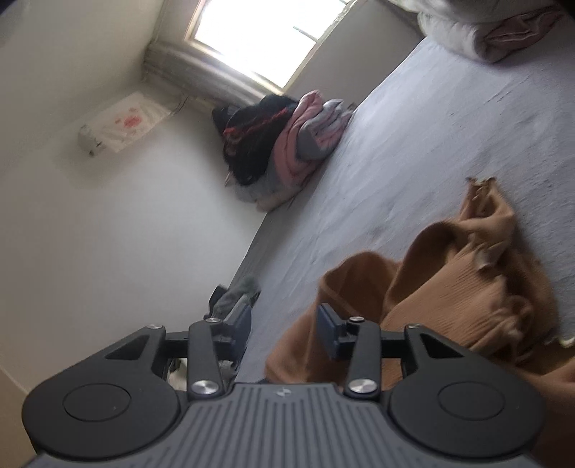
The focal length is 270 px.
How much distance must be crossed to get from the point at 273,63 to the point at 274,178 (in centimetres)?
180.4

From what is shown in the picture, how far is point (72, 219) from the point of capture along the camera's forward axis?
1.577m

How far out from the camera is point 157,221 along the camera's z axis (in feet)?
6.422

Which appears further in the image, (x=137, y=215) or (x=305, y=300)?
(x=137, y=215)

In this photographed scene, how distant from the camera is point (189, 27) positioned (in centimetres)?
197.1

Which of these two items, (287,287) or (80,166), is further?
(80,166)

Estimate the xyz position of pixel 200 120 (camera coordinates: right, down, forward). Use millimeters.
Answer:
(-892, -1319, 2548)

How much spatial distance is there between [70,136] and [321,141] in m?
2.273

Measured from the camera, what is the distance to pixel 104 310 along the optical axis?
1.520m

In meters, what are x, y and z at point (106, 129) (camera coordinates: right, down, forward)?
(-1.596, -1.030, 1.858)

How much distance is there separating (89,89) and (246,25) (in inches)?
64.78

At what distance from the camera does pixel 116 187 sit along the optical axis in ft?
6.096

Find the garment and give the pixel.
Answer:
(467,280)

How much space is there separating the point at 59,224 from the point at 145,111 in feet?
4.403

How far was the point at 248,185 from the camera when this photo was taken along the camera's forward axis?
1.425 meters

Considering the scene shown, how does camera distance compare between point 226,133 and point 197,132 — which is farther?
point 197,132

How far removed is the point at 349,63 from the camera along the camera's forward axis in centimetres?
190.6

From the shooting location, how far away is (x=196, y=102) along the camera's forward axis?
8.185 feet
